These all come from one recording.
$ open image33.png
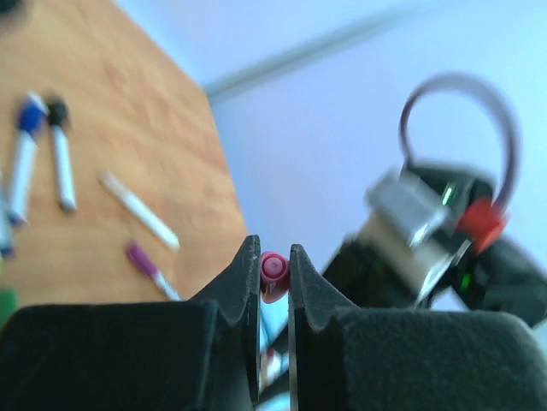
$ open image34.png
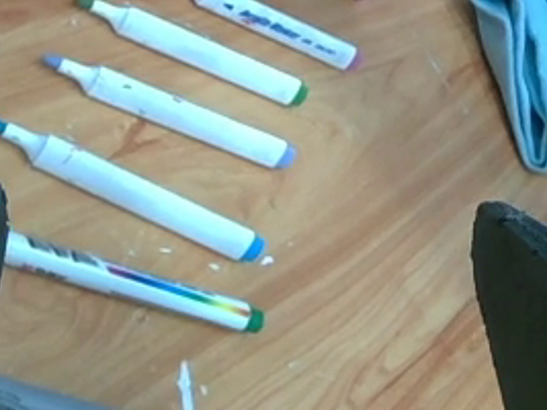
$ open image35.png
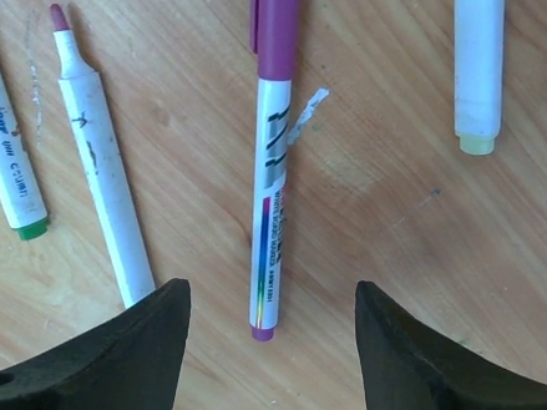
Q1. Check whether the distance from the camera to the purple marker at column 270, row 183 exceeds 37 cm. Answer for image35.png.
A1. No

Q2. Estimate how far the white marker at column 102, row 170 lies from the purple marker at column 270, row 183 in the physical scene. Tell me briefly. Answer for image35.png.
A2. ~5.7 cm

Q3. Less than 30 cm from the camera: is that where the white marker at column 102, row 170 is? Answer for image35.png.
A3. Yes

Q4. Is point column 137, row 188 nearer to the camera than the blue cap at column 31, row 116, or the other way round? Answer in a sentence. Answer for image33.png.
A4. The blue cap at column 31, row 116 is closest.

